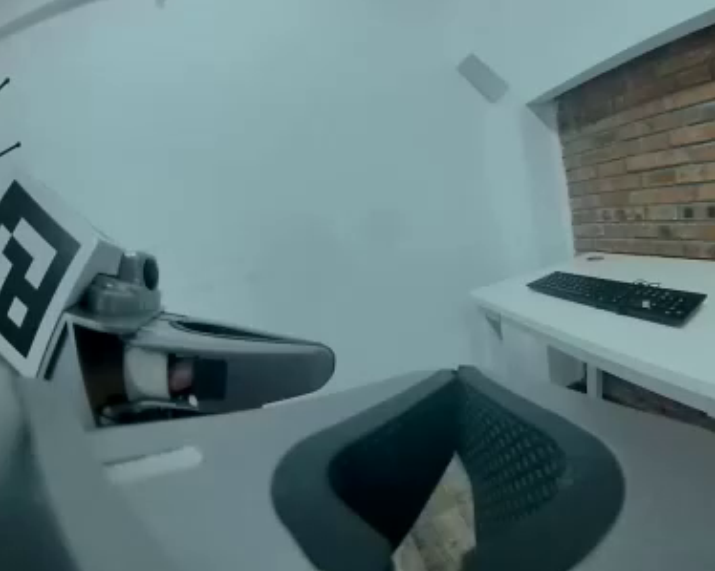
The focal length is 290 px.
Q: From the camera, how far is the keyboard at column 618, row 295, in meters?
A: 0.447 m
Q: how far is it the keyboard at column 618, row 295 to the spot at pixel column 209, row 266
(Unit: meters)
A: 1.200 m
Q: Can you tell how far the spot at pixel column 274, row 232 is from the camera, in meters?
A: 1.020 m
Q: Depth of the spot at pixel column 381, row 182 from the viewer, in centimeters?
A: 101.0 cm
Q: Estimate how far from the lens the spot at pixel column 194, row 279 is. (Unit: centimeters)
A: 103.3 cm
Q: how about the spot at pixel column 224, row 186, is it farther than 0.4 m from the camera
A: yes
